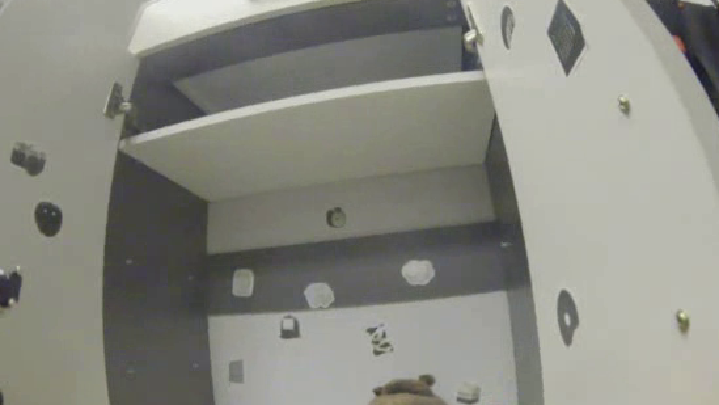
Which one is less deep in the scene, point <291, 235> or point <529, 212>?
=> Point <529, 212> sits closer.
What's the camera's distance to point <129, 344>?
=> It's about 45.2 cm away.
Looking at this photo, is point <333, 59> or point <552, 185> farther from where the picture was taken?
=> Point <333, 59>.
Work out how far point <189, 340> is from the camera's viewpoint.
=> About 59.0 cm from the camera.
I'm wondering how far point <282, 340> is from point <189, 340>.
=> Somewhere around 15.2 cm.
